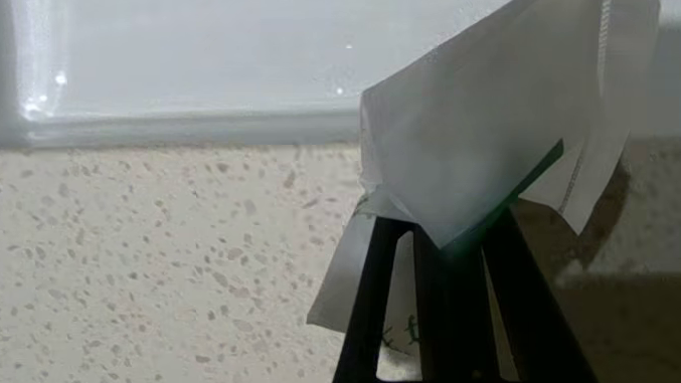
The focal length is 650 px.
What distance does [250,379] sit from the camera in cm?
23.4

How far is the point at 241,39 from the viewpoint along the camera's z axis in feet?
1.01

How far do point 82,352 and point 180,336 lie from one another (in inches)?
1.67

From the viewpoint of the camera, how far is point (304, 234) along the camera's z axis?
222mm

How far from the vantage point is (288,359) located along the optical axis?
0.751 ft

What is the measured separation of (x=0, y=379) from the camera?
26.5 cm

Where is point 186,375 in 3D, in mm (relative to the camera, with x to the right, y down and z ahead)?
(-56, 68, 241)

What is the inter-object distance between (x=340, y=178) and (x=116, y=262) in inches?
3.62

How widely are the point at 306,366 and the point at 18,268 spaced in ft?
0.39

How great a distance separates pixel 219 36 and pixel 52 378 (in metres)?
0.17

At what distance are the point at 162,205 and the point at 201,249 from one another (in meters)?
0.02

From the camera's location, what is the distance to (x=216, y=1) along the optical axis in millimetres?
313

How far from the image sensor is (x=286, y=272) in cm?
22.5

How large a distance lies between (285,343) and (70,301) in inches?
3.38

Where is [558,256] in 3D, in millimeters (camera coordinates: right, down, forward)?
(69, 20, 199)

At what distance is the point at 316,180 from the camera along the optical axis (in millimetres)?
218

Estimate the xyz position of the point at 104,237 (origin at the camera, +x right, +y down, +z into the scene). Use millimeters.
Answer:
(-86, 17, 244)

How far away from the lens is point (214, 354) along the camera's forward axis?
237 mm
